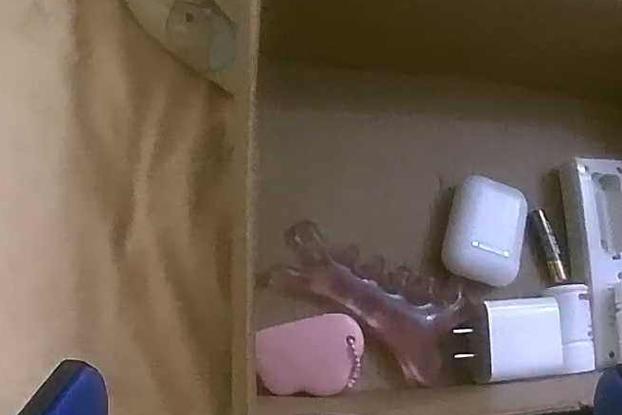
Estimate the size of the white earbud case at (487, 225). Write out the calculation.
True span ≈ 5.5 cm
Edges: (476, 281), (496, 181)
Span in the image = sqrt((496 - 476)^2 + (281 - 181)^2) = 102 px
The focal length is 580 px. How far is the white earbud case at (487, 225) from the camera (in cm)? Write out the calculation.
Depth = focal length * true span / span in the image = 580 * 5.5 / 102 = 31.3 cm
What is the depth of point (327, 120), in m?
0.313
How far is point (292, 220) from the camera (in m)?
0.294
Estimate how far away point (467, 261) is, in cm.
29.2
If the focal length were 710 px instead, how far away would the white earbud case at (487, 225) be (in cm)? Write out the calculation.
Depth = focal length * true span / span in the image = 710 * 5.5 / 102 = 38.3 cm
